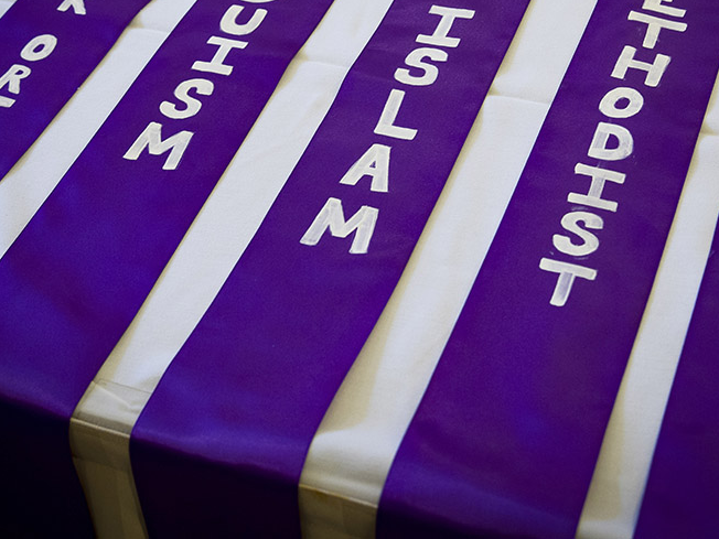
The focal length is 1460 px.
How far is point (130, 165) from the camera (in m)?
1.11
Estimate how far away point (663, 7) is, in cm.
121.4
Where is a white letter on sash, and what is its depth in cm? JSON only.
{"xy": [343, 226], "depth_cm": 106.1}
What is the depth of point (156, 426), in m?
0.95
